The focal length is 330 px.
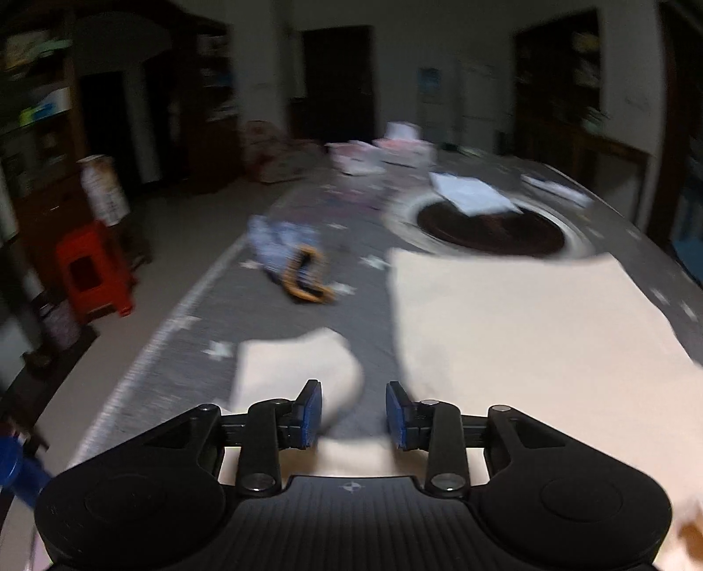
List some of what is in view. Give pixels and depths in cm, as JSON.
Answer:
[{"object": "red stool", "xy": [95, 268], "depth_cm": 131.3}]

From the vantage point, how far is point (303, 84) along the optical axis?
3.890 m

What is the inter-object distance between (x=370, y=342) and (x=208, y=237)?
91.06 inches

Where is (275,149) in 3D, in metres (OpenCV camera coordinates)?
(-0.918, -1.873, 3.433)

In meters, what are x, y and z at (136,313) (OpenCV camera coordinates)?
(-1.178, 0.024, 1.499)

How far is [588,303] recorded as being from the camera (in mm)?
257

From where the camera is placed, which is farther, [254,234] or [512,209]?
[512,209]

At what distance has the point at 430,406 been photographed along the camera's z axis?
0.102 meters

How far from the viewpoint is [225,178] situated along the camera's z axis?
3442mm

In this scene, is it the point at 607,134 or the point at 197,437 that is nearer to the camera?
the point at 197,437

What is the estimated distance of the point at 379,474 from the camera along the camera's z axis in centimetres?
15.6

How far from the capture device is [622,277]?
0.277m

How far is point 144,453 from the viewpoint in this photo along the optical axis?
2.39 inches

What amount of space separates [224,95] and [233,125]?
427mm

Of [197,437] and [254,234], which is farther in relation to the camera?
[254,234]

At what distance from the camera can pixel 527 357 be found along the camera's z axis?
213 mm

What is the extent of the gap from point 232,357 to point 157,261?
2.208 metres

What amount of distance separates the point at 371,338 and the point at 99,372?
1512mm
